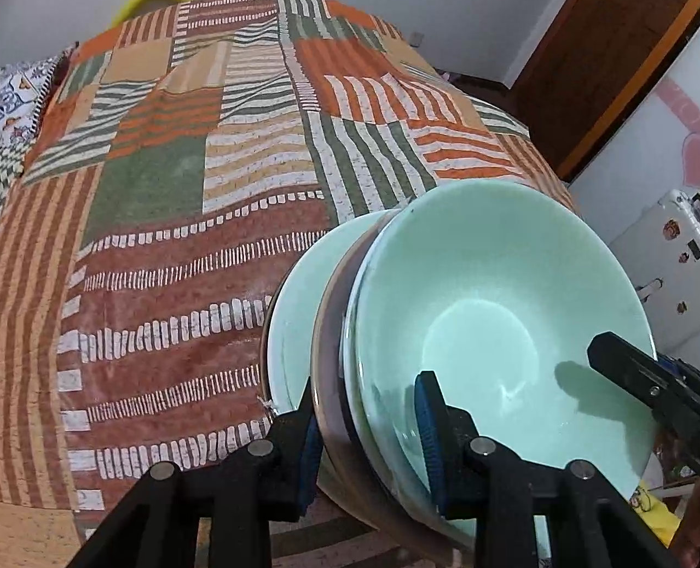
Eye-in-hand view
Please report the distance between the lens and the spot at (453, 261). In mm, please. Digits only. 140
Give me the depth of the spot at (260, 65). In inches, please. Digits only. 14.2
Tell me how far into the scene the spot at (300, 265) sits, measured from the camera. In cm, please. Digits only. 17.3
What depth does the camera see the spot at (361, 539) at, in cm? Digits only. 11.9
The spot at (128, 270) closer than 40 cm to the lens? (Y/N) Y
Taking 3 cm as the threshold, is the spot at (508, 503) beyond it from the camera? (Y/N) Y
